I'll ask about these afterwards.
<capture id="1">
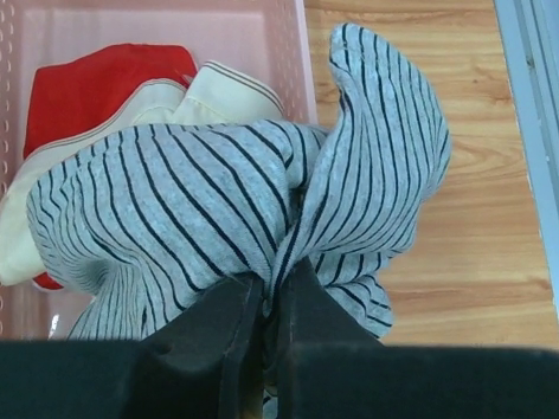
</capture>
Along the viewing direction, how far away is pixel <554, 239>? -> 43.1 cm
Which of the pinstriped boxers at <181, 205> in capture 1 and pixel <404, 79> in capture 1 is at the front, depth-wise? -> the pinstriped boxers at <181, 205> in capture 1
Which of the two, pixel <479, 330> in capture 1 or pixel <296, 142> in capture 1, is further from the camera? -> pixel <479, 330> in capture 1
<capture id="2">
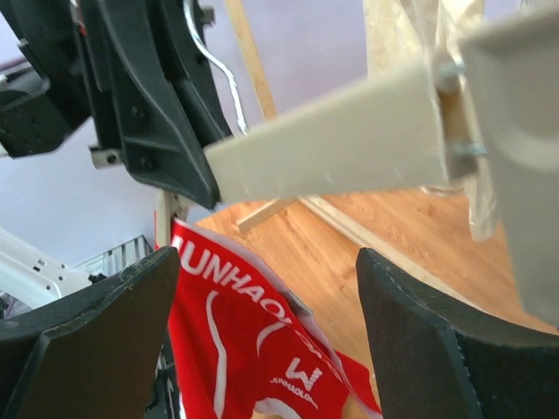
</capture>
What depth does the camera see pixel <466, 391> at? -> 6.3 cm
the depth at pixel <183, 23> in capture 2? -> 21.1 cm
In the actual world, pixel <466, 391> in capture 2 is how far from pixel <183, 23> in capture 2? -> 21.5 cm
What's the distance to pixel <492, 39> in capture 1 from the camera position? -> 45.3 cm
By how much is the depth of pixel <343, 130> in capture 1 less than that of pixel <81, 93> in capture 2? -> 15.5 cm
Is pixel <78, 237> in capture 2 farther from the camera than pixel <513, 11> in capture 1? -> yes
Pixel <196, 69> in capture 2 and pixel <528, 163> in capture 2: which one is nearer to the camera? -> pixel <528, 163> in capture 2
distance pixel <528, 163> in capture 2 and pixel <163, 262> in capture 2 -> 10.9 cm
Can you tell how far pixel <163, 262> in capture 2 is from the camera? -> 13.1 cm
